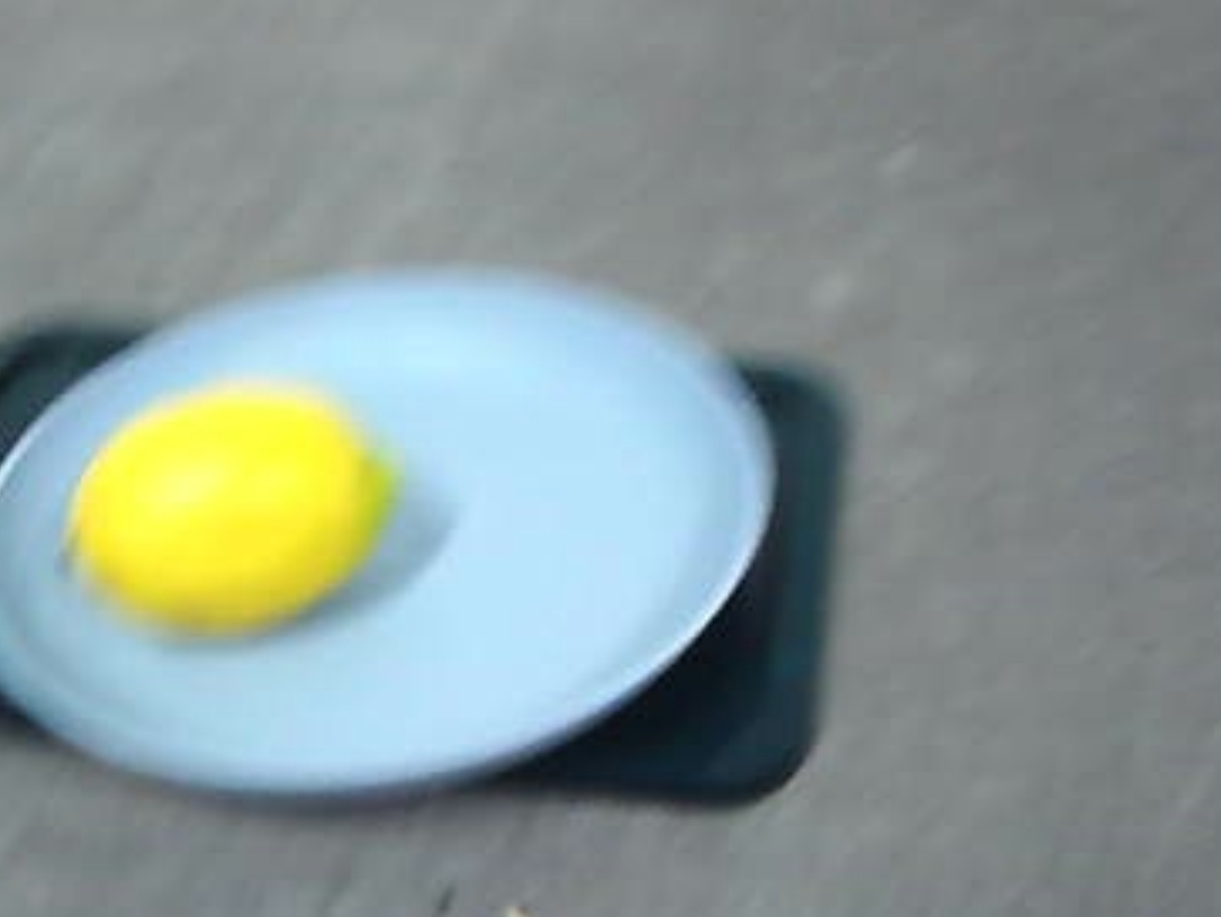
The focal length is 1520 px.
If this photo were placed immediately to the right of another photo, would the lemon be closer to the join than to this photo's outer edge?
yes
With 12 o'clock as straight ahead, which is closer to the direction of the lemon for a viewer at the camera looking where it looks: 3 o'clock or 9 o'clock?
9 o'clock
